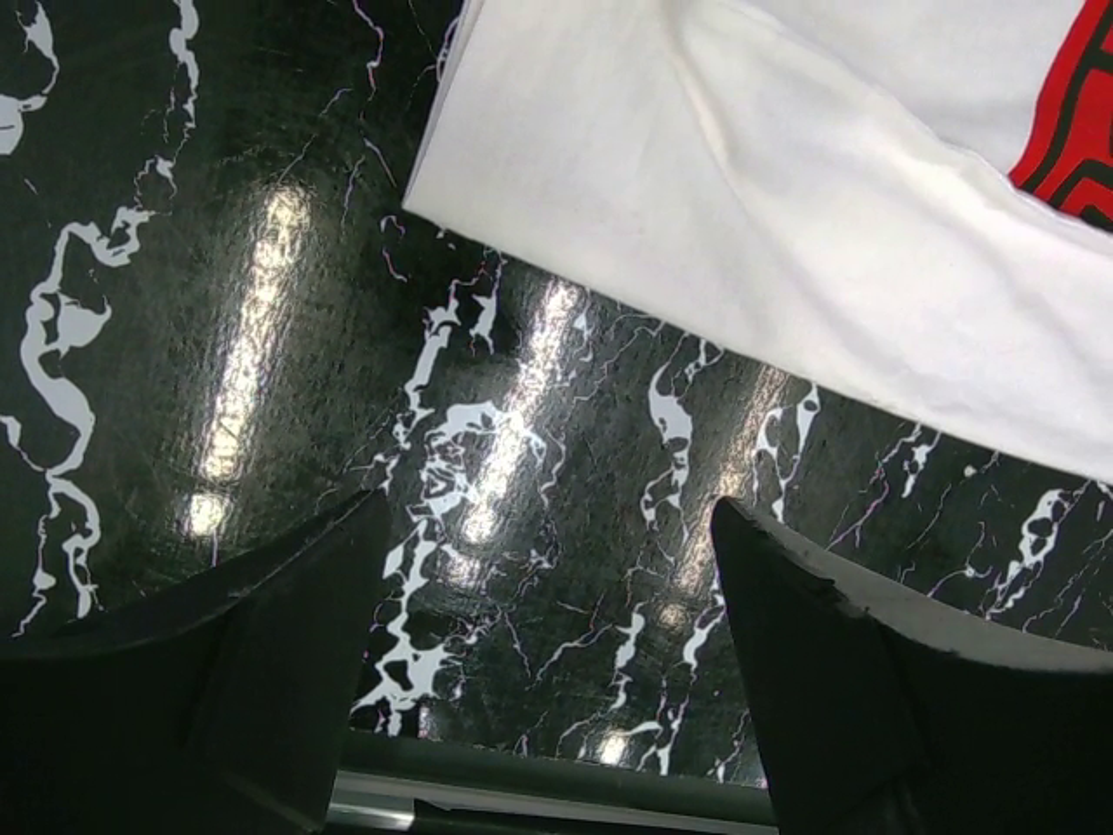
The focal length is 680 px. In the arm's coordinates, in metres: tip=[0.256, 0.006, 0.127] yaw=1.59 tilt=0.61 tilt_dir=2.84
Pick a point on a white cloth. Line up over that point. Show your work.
White cloth: at (736, 173)
Where the gripper would land: (486, 387)
Gap right in the image ≈ 0.094 m
Gap up in the image ≈ 0.080 m
Image right, in the arm's axes = (cos(yaw), sin(yaw)) = (cos(1.59), sin(1.59)) = (-0.019, 1.000)
Image up, in the arm's axes = (-sin(yaw), cos(yaw)) = (-1.000, -0.019)
Move = gap right * image right + gap up * image up = 0.094 * (-0.019, 1.000) + 0.080 * (-1.000, -0.019) = (-0.082, 0.092) m
Goal = tip + move = (0.256, 0.006) + (-0.082, 0.092) = (0.174, 0.098) m
Length of the move = sqrt((-0.082)^2 + 0.092^2) = 0.123 m
Lined up before moving (within 0.02 m)? 0.123 >= 0.02, so no
